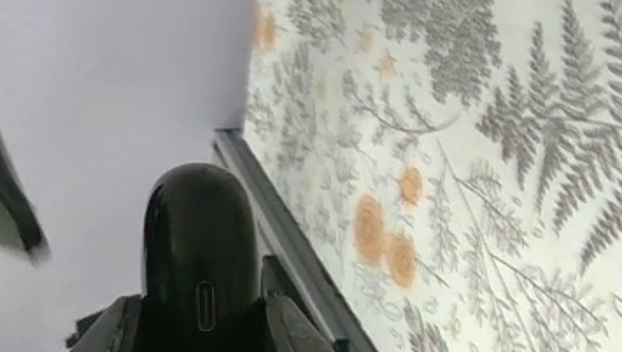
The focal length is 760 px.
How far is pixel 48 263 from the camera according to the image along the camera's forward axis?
0.771 meters

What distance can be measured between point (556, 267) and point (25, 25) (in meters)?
0.535

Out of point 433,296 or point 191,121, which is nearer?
point 433,296

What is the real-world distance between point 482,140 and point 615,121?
0.074 m

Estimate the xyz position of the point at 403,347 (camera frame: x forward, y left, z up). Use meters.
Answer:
(0.394, -0.046, -0.088)

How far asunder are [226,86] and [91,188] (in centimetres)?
17.1

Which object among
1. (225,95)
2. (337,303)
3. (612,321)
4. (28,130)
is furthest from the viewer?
(225,95)

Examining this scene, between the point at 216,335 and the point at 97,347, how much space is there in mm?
28

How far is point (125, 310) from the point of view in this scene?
0.128 metres

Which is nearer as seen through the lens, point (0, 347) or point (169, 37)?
point (169, 37)

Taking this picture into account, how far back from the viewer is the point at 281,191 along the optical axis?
57.5cm

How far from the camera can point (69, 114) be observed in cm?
70.8

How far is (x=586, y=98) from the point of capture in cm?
26.9

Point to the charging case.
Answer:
(202, 272)

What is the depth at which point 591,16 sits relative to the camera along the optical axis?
0.267 meters

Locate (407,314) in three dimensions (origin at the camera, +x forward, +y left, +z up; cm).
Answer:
(39.0, -4.7, -7.0)

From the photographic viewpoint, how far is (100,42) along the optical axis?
2.257 ft

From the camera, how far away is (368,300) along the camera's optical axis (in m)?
0.432
